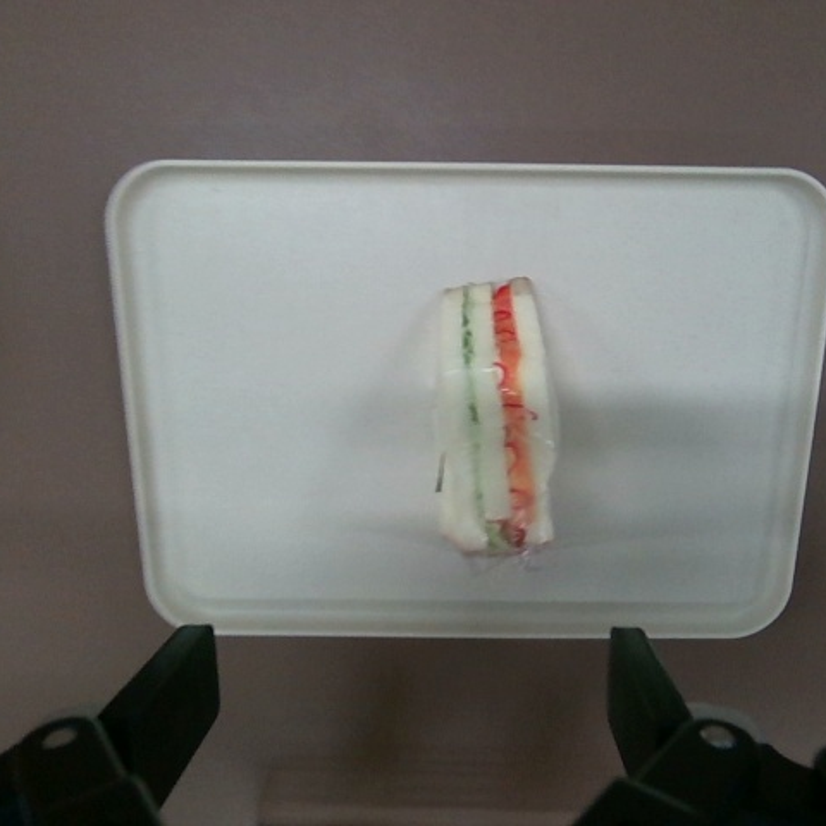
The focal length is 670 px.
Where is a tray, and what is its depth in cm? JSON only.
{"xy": [277, 284], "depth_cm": 35.8}
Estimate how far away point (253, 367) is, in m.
0.368
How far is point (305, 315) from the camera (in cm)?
36.2
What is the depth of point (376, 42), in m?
0.332
